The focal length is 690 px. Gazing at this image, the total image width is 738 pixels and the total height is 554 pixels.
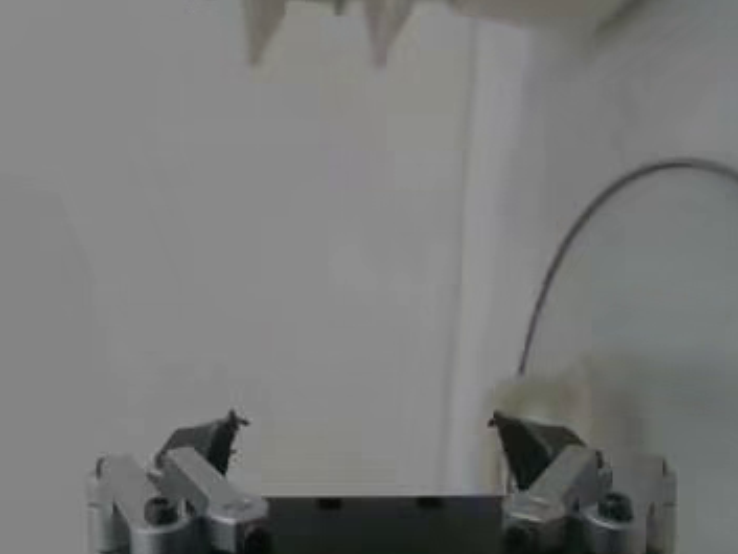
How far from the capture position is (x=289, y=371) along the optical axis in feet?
2.047

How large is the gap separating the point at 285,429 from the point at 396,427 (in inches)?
3.99

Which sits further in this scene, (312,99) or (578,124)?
(312,99)

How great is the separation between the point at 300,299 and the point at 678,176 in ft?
1.288

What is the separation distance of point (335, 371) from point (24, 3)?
1.418 feet

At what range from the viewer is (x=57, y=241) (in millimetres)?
592

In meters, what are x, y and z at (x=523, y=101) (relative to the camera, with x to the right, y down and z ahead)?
(0.104, -0.119, 0.472)

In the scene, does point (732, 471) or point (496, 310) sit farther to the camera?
point (496, 310)

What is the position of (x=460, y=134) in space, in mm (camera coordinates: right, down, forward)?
(80, -125, 610)

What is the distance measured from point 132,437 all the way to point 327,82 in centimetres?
36.6

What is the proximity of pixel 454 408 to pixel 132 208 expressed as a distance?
33.0 cm

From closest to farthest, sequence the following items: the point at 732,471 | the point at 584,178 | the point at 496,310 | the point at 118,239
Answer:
the point at 732,471
the point at 584,178
the point at 496,310
the point at 118,239

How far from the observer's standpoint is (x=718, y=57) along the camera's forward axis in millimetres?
271

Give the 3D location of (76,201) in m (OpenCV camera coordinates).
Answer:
(-0.260, -0.067, 0.596)

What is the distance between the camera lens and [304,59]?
24.93 inches

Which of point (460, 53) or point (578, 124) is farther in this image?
point (460, 53)

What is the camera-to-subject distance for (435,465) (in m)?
0.610

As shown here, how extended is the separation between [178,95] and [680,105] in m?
0.451

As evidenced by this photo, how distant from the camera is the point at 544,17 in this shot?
336 millimetres

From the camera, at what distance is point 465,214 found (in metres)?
0.577

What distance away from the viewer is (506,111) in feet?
1.650

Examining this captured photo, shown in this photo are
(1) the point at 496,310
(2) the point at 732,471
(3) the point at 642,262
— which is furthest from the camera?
(1) the point at 496,310

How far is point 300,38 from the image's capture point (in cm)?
63.2
